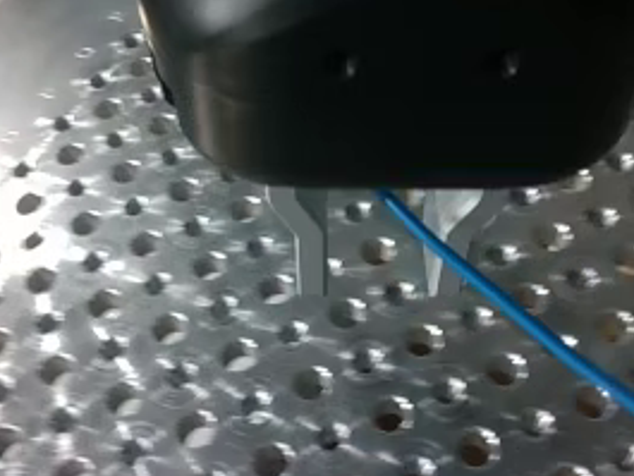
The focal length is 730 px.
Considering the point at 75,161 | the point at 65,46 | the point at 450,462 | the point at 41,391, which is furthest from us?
the point at 65,46

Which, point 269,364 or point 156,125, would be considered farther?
point 156,125

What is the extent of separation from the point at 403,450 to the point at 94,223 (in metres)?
0.107

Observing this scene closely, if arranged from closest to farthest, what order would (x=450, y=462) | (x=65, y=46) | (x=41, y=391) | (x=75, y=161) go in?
1. (x=450, y=462)
2. (x=41, y=391)
3. (x=75, y=161)
4. (x=65, y=46)

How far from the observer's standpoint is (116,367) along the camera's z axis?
17.9 cm

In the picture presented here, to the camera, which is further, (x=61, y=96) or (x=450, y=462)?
(x=61, y=96)

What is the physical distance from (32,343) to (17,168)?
0.203 ft

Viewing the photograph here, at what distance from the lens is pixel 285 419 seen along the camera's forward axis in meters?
0.167

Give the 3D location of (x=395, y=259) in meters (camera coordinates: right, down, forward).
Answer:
(0.021, 0.006, 0.188)

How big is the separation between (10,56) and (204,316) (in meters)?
0.130

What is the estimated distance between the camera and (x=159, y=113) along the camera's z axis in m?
0.228

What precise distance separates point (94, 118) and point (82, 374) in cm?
8.8

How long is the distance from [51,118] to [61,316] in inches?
2.92

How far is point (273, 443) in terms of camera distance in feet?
0.539

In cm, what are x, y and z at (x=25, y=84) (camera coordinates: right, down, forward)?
(-9.6, -5.0, 24.2)

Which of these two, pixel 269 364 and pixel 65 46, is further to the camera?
pixel 65 46

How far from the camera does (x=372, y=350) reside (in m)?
0.175

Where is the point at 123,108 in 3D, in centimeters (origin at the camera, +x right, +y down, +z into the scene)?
(-6.1, -4.1, 23.1)

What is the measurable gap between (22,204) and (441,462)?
5.44 inches

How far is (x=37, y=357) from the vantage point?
18.3cm

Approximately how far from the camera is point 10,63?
249 millimetres

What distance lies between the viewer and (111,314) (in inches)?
7.41

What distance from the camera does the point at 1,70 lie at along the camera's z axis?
9.74 inches
